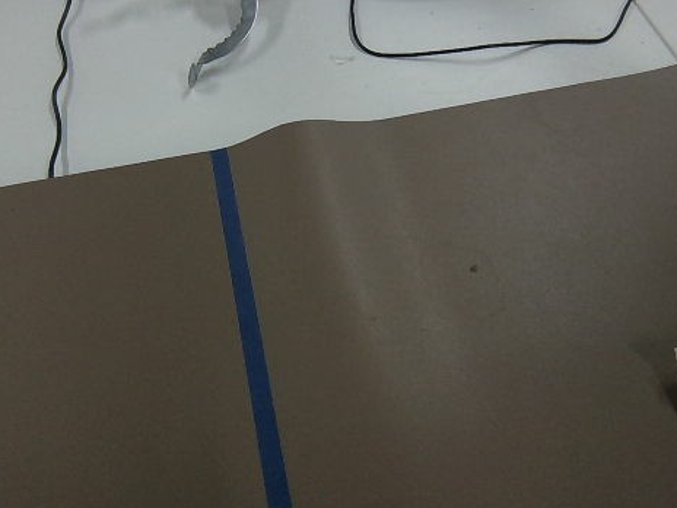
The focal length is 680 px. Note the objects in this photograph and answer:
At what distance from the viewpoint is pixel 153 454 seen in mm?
310

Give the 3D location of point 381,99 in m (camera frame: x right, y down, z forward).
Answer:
(0.037, -0.131, 0.576)

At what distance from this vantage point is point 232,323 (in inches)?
13.58

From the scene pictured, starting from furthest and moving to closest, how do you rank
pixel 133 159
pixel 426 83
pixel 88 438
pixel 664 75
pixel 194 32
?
pixel 194 32 > pixel 426 83 > pixel 133 159 > pixel 664 75 > pixel 88 438

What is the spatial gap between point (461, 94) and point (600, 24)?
16.4cm

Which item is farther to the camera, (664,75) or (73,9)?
(73,9)

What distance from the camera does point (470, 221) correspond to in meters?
0.377

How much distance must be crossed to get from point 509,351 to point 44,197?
0.271 meters

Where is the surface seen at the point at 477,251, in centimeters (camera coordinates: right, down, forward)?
(7.5, -0.1, 36.7)

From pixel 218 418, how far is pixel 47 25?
47.9 cm

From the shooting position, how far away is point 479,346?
0.336m

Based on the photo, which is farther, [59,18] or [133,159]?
[59,18]

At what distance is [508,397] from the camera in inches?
12.69

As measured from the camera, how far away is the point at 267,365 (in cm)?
33.2

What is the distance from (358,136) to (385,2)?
0.290 meters

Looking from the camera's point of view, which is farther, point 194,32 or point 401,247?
point 194,32

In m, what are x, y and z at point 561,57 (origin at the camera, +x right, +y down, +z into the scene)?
(0.199, -0.175, 0.603)

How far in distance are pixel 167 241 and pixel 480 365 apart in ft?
0.587

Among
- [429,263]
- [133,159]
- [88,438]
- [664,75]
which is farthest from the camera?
[133,159]

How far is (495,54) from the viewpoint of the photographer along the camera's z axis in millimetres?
605

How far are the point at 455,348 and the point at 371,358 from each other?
0.042m

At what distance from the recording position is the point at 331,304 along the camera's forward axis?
350 millimetres

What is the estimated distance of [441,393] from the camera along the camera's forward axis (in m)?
0.324
